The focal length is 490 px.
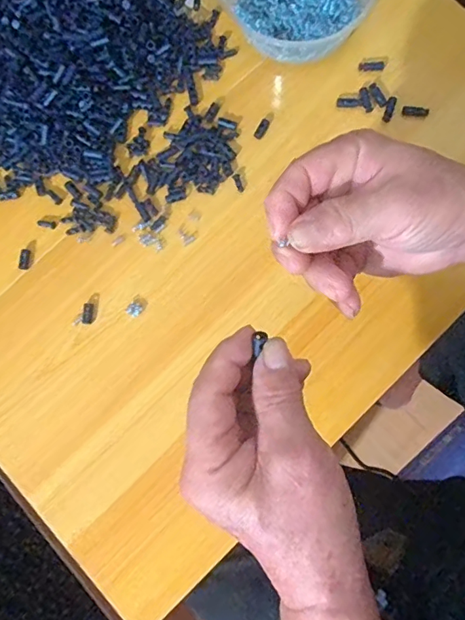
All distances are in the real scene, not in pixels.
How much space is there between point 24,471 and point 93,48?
1.233 ft

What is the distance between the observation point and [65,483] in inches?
16.94

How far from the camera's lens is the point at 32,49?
442 millimetres

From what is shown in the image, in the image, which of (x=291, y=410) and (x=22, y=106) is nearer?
(x=291, y=410)

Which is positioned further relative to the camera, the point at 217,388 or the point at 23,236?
the point at 23,236

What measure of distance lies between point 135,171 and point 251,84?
0.450 feet

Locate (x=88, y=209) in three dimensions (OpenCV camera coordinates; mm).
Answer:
(-131, -91, 452)

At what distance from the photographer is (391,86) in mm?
443

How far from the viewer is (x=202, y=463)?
23.1 centimetres

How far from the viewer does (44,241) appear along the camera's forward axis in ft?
1.49

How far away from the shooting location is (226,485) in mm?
226

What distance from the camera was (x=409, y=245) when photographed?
0.849 feet

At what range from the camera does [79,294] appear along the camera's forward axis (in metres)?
0.45

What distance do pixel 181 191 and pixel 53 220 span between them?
12.0 cm

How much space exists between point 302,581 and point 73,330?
0.30 metres

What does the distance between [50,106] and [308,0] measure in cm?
25.4

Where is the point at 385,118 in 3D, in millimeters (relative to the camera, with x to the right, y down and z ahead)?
(141, -176, 442)

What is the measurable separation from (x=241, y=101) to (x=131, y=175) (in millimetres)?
124

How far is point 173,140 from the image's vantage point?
0.45 m

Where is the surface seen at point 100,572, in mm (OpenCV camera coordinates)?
(-107, 214, 415)

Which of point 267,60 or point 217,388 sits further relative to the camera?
point 267,60
